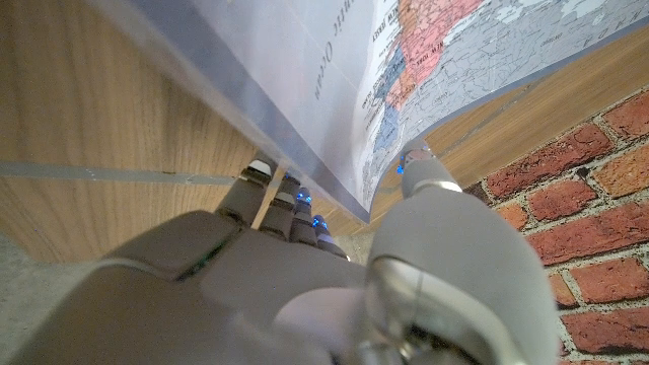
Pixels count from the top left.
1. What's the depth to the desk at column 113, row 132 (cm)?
The range from the camera to the desk at column 113, row 132 is 16.3 centimeters.
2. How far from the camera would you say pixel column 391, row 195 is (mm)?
The z-distance from the camera to pixel column 391, row 195 is 447 millimeters.
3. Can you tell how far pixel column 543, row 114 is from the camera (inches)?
The distance between the lens and pixel column 543, row 114 is 13.3 inches.
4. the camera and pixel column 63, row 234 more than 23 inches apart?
No.
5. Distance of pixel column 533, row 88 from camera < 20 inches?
Yes.
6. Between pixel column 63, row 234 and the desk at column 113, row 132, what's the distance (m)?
Measured in 3D, the distance from pixel column 63, row 234 to the desk at column 113, row 132 is 0.178 meters.
